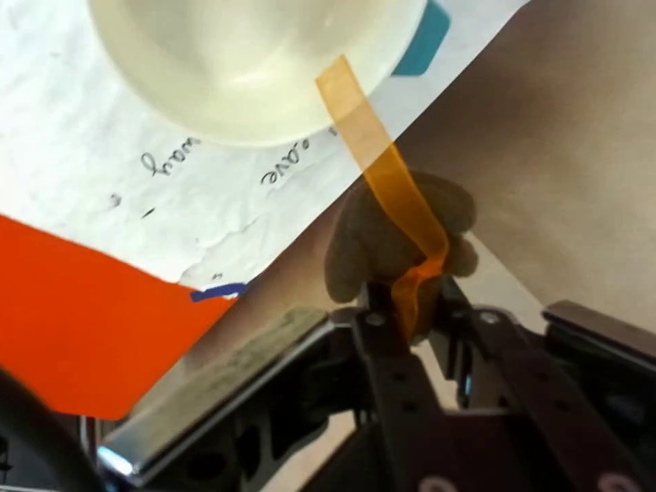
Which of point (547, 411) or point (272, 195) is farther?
point (272, 195)

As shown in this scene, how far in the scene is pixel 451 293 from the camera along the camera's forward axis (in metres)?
0.146

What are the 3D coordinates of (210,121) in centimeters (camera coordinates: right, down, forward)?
(-4.9, -5.2, 20.8)

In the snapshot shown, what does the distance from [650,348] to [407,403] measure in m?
0.065

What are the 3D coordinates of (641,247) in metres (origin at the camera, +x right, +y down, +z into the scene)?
(0.308, 0.001, 0.497)

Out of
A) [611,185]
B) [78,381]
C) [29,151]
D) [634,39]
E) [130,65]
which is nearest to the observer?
[130,65]

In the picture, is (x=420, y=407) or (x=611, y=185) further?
(x=611, y=185)

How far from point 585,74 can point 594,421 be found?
1.557 feet

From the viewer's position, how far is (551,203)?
54.2 cm

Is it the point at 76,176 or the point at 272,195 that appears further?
the point at 272,195

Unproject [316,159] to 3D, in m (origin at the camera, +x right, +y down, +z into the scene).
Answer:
(-0.007, -0.051, 0.293)

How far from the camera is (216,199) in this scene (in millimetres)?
289

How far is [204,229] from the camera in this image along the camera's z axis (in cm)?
30.1

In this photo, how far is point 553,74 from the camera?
0.492m

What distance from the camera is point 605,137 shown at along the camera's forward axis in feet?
1.565

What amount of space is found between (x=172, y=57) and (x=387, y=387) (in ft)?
0.640

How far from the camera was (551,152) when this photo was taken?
51.7 centimetres

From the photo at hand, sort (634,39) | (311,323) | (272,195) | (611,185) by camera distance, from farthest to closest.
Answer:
(611,185), (634,39), (272,195), (311,323)

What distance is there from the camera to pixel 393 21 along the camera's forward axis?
19.6cm

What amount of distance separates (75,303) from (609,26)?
0.486m

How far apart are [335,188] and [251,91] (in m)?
0.088

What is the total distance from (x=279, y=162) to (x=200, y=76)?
0.067 metres

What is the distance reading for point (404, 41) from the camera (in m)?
0.190
